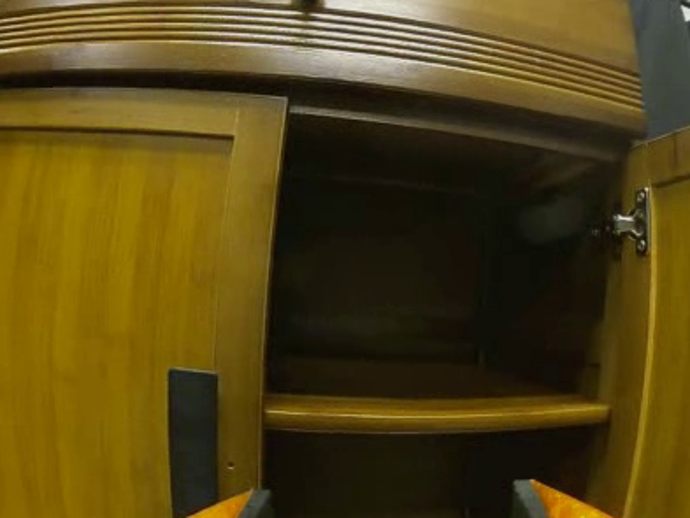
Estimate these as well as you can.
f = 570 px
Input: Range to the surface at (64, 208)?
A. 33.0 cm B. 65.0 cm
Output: A
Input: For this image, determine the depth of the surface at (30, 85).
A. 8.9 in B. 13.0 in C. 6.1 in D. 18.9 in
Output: B
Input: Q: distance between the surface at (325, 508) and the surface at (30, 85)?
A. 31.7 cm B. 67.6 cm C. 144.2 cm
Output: B
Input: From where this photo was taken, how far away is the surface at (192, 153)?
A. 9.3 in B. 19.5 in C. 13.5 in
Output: C
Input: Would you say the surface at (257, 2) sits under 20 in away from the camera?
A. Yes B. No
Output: A
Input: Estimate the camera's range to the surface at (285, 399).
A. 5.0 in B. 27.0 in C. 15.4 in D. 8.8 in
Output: C
